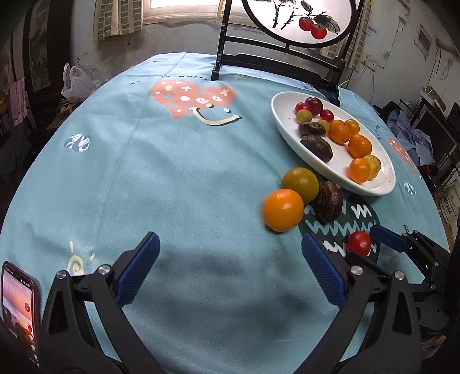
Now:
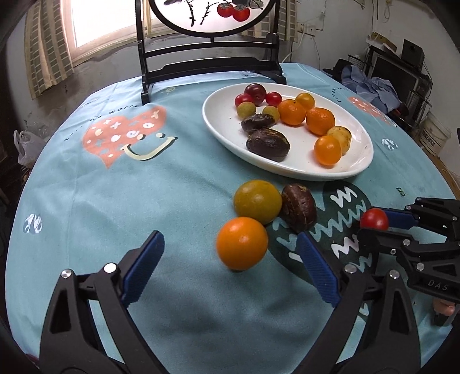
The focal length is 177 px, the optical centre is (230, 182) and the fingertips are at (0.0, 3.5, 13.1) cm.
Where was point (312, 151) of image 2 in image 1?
[347, 167]
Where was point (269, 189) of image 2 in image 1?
[313, 177]
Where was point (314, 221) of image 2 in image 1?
[338, 214]
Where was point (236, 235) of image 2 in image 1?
[282, 201]
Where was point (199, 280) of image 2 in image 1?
[238, 230]
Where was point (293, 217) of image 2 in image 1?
[324, 206]
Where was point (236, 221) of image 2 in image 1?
[285, 190]
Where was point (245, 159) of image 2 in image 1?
[297, 152]
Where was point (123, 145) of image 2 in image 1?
[192, 106]
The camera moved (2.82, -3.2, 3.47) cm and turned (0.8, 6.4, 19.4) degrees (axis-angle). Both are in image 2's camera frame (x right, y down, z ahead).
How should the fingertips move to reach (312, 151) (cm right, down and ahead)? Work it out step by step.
In image 1: (347, 167)
Lens distortion: too large to triangulate
Depth by eye ≈ 21.1 cm
Right of the camera ≈ 10.8 cm
Down from the camera ≈ -4.0 cm
From the fingertips = (right, down, depth) − fingertips = (10.8, -4.0, 21.1) − (0.0, 3.5, 13.1) = (10.8, -7.5, 8.0) cm
Between the fingers? no
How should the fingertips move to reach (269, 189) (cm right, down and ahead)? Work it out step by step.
In image 1: (313, 177)
Lens distortion: too large to triangulate
Depth by eye ≈ 13.9 cm
Right of the camera = (x − centre x) × depth ÷ focal length = (269 − 230) × 13.9 ÷ 177 = 3.1 cm
Down from the camera = (y − centre y) × depth ÷ focal length = (189 − 182) × 13.9 ÷ 177 = 0.5 cm
From the fingertips = (right, down, depth) − fingertips = (3.1, 0.5, 13.9) − (0.0, 3.5, 13.1) = (3.1, -3.0, 0.8) cm
Between the fingers? no
